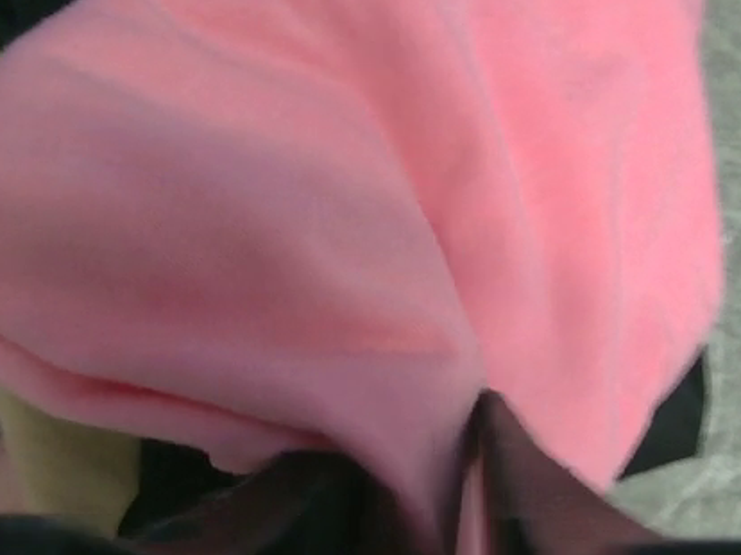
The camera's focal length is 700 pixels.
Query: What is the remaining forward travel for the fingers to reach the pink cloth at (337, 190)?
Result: ~1.9 cm
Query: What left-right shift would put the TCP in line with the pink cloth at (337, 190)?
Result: left: 1.7 cm
